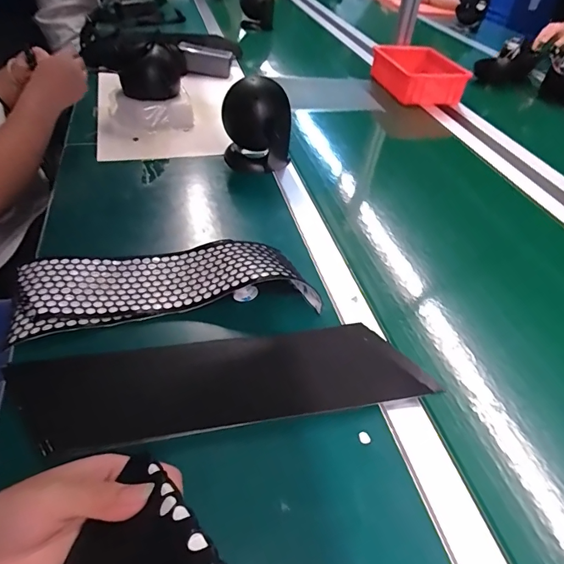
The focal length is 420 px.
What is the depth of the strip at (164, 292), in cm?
49.7
